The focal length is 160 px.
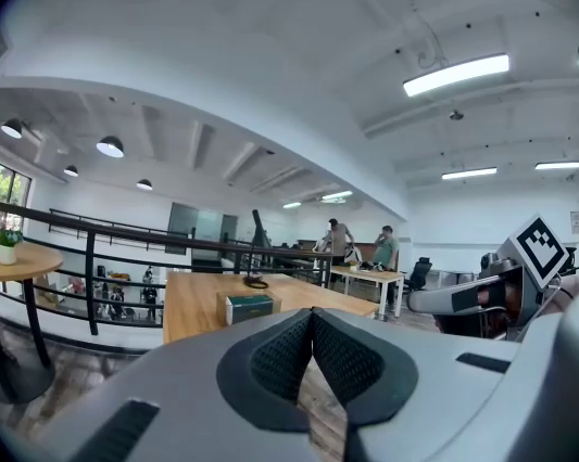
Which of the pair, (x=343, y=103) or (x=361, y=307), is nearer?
(x=361, y=307)

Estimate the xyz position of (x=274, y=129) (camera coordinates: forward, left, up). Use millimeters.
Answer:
(1710, 194, 1158)

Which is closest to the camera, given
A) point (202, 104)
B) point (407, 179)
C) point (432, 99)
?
point (202, 104)

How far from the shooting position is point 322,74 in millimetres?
1929

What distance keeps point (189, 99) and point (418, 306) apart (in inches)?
78.36

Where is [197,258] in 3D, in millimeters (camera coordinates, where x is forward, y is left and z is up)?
(5823, 3458, -1039)

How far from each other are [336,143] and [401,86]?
1.481 metres

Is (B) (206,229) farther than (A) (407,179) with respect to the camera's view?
Yes

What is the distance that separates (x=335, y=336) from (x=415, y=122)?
3.483 m

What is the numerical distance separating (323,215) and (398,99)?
4893 mm

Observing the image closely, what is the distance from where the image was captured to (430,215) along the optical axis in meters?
3.819

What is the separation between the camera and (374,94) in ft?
6.743

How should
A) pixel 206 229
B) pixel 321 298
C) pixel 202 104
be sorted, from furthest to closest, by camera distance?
pixel 206 229 > pixel 202 104 > pixel 321 298

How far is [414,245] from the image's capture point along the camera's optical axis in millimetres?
4137

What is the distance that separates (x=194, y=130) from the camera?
138.59 inches

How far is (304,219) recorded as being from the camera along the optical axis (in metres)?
7.051

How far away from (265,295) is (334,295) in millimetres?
565

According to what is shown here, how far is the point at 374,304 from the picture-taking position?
868mm

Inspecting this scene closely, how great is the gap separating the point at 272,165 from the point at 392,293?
15.363 feet

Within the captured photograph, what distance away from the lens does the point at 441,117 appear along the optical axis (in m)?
1.777

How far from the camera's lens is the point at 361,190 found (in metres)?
2.678

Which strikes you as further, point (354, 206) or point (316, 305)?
point (354, 206)

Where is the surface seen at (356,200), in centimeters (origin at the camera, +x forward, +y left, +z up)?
(575.6, -249.4, 115.7)
